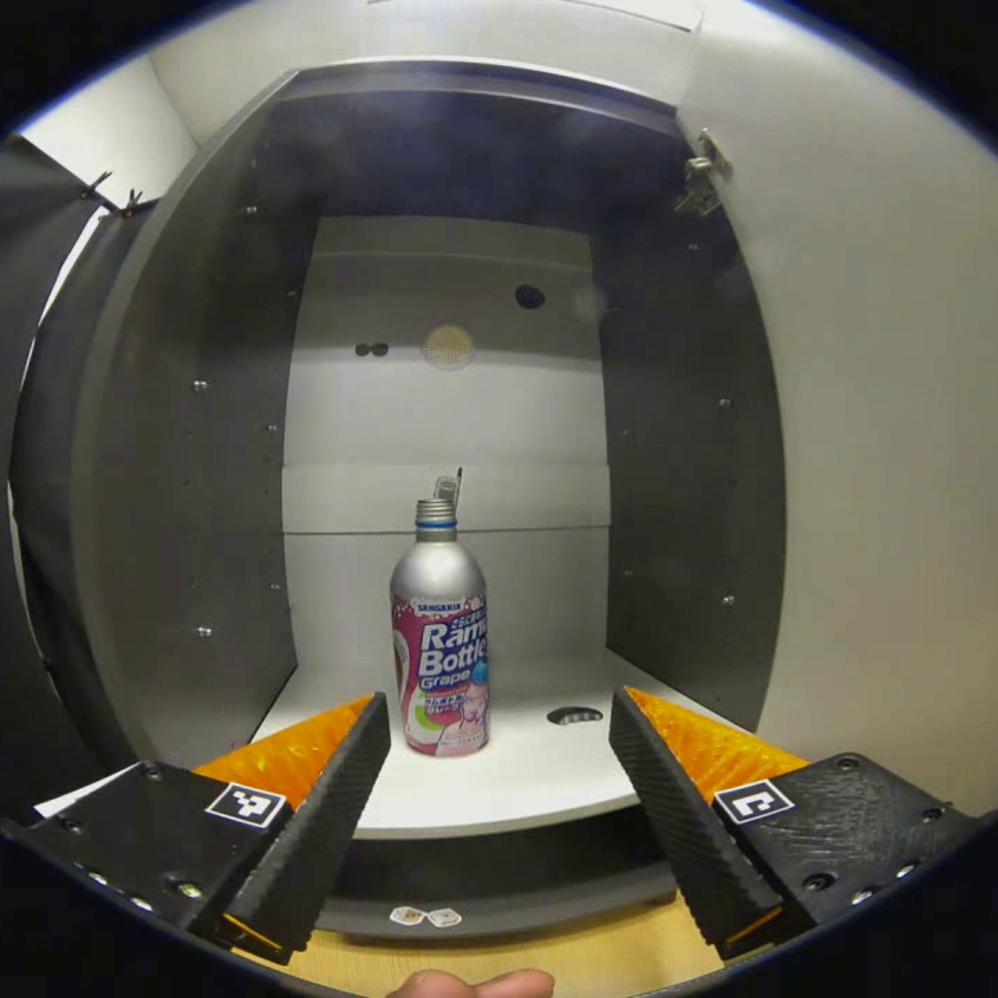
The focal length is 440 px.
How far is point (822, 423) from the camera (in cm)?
21.2
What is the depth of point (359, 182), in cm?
33.9
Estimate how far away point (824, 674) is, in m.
0.20
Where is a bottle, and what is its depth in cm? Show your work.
Pixel: (435, 580)
Opposite edges: (393, 630), (486, 625)
Span in pixels = sqrt((486 - 393)**2 + (630 - 625)**2) = 93 px
True span ~ 5.8 cm
Depth = focal length * true span / span in pixels = 440 * 5.8 / 93 = 27.4 cm
